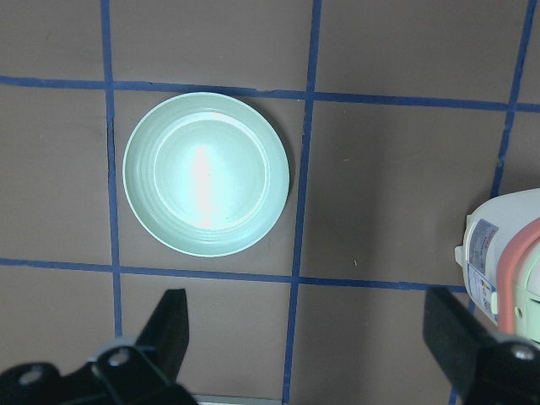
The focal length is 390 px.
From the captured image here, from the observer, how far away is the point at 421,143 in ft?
1.57

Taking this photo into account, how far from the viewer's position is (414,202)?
0.49 metres

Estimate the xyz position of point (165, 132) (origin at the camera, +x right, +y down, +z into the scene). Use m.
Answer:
(-0.132, -0.085, 0.477)

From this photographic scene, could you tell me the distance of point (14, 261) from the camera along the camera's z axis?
1.693 feet

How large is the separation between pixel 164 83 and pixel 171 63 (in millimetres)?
25

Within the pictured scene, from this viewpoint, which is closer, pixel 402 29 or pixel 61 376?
pixel 61 376

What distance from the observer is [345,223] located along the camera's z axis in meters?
0.50

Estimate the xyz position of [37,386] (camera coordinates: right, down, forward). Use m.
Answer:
(-0.057, 0.045, 0.094)

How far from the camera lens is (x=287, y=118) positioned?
0.48 metres

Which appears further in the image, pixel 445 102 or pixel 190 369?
pixel 190 369

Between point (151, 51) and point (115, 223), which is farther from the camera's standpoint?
point (115, 223)

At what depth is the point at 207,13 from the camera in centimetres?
45.8

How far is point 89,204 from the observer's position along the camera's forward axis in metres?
0.50

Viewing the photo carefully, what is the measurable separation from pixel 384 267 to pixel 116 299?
357 millimetres

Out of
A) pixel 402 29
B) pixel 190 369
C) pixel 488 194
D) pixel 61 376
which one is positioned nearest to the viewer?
pixel 61 376

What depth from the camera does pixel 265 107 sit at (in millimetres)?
475

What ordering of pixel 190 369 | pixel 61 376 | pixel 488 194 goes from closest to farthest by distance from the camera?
pixel 61 376
pixel 488 194
pixel 190 369

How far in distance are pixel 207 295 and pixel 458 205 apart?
343mm

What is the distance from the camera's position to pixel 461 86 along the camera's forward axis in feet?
1.53

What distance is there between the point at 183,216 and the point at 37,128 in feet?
0.69

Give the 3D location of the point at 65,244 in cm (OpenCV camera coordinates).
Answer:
(-27.3, 5.6, 51.0)

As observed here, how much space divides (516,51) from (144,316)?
57.3 cm

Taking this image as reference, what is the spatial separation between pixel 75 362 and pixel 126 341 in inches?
4.19
